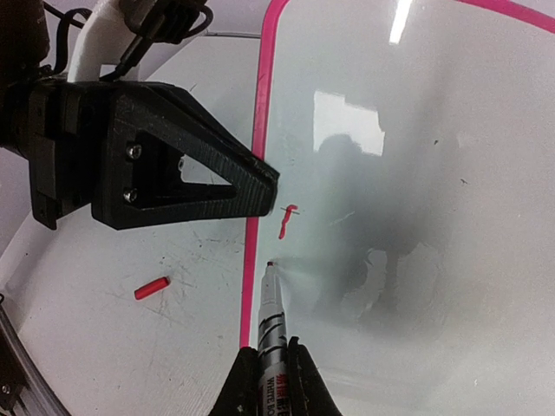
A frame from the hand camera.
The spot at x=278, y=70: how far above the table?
22.1 centimetres
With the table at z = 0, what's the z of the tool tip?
17.8 centimetres
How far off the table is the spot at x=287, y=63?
22.3 centimetres
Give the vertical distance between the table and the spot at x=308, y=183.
18.5 centimetres
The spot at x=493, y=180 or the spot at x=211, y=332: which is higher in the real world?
the spot at x=493, y=180
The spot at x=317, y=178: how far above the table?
18.7 centimetres
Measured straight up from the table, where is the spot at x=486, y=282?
16.3 centimetres
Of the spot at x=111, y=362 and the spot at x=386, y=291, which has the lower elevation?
the spot at x=111, y=362
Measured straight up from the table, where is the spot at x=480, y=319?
14.7 centimetres
